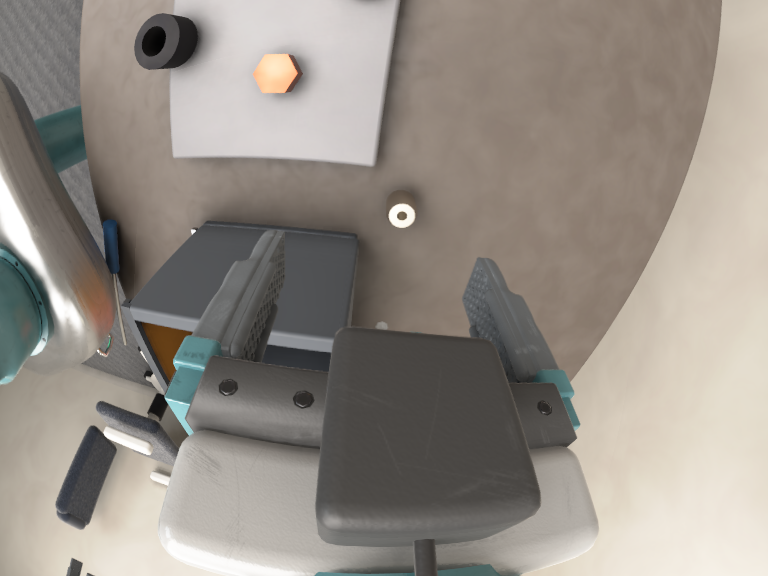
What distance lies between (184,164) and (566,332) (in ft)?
1.830

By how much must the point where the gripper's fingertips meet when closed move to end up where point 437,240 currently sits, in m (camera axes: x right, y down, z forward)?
(0.061, -0.041, 0.184)

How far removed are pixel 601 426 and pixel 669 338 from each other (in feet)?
1.577

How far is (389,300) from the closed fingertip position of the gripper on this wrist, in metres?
0.236

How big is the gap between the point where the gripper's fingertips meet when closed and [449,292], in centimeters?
24.1

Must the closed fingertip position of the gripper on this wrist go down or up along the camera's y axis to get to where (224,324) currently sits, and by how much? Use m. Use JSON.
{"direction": "down", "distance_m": 0.022}

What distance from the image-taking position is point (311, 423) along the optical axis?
0.201 ft

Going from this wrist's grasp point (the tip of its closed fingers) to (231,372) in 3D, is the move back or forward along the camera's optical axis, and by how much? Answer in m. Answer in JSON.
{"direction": "back", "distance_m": 0.091}

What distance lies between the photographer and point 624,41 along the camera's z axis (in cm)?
19.1

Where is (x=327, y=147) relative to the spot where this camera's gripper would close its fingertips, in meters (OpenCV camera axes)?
(-0.048, -0.113, 0.100)

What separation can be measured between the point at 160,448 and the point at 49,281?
1550 mm

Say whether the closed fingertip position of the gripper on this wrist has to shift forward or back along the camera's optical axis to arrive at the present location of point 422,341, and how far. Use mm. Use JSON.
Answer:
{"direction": "back", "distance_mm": 102}

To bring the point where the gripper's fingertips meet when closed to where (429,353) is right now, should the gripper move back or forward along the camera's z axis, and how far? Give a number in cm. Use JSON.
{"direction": "back", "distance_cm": 10.4}

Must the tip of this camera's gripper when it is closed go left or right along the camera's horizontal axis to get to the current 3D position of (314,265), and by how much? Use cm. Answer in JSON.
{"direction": "left", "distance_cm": 5.9}

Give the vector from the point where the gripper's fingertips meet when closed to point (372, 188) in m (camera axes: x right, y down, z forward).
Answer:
(-0.009, -0.089, 0.150)

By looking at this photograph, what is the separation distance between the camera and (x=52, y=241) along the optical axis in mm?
209

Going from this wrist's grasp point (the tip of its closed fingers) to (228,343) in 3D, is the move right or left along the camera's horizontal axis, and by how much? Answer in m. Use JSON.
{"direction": "left", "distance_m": 0.044}

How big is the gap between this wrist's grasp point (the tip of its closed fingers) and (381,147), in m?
0.175

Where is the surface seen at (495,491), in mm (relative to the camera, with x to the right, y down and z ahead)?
(15, 27, 34)

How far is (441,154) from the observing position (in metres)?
0.286
